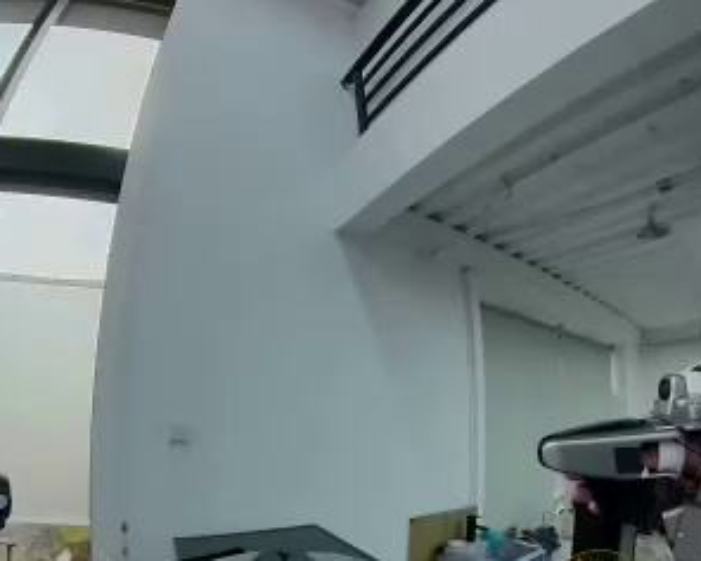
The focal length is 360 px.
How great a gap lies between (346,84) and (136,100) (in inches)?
55.55

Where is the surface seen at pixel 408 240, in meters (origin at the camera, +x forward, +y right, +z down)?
(2.352, 0.367, -0.260)

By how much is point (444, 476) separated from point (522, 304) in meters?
1.766

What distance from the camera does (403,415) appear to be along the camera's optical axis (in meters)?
1.953

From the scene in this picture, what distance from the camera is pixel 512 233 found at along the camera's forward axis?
2.661 m

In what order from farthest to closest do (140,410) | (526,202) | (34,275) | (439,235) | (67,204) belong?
(439,235)
(526,202)
(67,204)
(34,275)
(140,410)

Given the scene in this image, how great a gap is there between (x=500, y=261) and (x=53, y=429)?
3174 millimetres

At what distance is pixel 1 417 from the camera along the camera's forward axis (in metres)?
1.079

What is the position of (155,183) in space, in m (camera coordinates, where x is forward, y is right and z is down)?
(1.581, -0.899, -0.502)

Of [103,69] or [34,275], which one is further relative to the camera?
[103,69]

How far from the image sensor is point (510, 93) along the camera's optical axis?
48.85 inches

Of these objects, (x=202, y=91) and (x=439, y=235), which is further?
(x=439, y=235)

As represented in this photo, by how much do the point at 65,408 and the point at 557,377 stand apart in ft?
13.558

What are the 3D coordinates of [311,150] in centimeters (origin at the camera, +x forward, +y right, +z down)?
(218.0, -21.8, -78.7)

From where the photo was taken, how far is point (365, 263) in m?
2.129

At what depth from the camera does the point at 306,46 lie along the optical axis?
2.531 meters

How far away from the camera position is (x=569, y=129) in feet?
5.349

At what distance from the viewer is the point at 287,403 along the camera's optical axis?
158.4 centimetres

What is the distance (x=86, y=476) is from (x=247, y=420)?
832 millimetres

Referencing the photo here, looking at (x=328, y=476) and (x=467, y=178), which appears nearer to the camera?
(x=328, y=476)

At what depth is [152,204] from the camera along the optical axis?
1.541 meters

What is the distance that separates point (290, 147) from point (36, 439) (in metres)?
2.035

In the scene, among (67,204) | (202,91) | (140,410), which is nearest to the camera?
(140,410)
